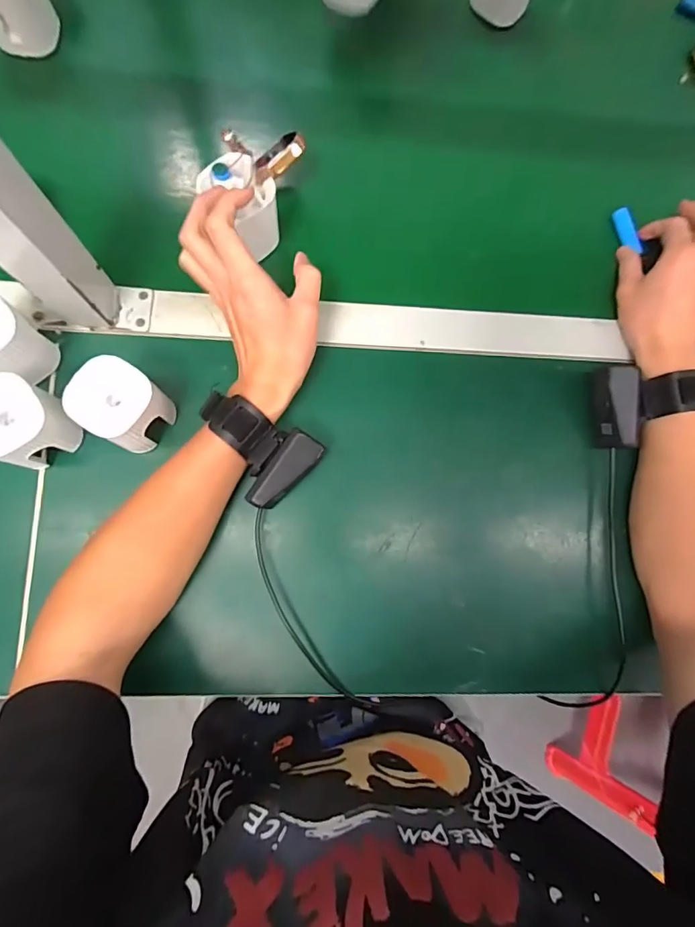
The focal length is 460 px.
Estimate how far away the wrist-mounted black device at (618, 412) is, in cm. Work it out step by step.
Edge pixels: (614, 365), (617, 449)
Real size ≈ 7.4 cm
Apparent size = √((617 − 614)² + (449 − 365)²) = 84 px
Distance = focal length × real size / apparent size = 460 × 7.4 / 84 = 40.5 cm
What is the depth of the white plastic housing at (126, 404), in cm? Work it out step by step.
Edge pixels: (70, 379), (156, 446)
Real size ≈ 8.5 cm
Apparent size = √((156 − 70)² + (446 − 379)²) = 109 px
Distance = focal length × real size / apparent size = 460 × 8.5 / 109 = 35.9 cm
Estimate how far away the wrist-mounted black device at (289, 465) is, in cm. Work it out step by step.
Edge pixels: (309, 436), (258, 509)
Real size ≈ 7.0 cm
Apparent size = √((309 − 258)² + (509 − 436)²) = 89 px
Distance = focal length × real size / apparent size = 460 × 7.0 / 89 = 36.2 cm
